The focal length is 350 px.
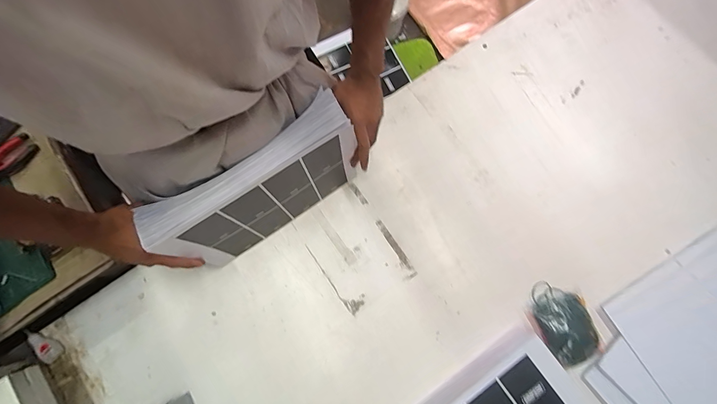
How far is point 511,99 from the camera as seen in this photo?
2.493 ft

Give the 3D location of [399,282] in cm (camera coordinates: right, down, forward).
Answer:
(8.0, 15.8, 68.3)

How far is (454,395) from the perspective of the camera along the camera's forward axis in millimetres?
590

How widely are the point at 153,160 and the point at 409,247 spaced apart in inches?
18.41

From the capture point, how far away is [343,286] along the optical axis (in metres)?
0.681

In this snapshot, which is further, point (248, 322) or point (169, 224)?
point (248, 322)

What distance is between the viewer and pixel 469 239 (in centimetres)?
70.0

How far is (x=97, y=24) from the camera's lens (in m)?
0.211

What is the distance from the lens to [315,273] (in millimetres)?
684

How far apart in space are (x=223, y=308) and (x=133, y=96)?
0.492 metres

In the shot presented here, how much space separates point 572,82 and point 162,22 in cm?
82.5

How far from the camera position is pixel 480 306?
0.672 metres

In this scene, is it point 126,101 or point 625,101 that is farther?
point 625,101

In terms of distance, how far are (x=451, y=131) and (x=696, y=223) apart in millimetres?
525

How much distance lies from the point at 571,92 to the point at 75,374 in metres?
1.142

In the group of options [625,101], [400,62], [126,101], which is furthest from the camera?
[400,62]

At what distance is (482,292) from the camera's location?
2.225ft

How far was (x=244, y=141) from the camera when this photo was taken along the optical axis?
1.456 ft

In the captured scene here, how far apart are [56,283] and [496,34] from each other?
99.6 cm

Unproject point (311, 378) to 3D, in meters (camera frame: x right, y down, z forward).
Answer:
(-0.086, 0.326, 0.645)

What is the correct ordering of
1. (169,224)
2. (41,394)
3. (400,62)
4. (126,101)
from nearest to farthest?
1. (126,101)
2. (169,224)
3. (41,394)
4. (400,62)

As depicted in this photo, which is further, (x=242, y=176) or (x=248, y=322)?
(x=248, y=322)

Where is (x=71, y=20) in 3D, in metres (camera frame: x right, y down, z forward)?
(-0.166, -0.105, 0.201)
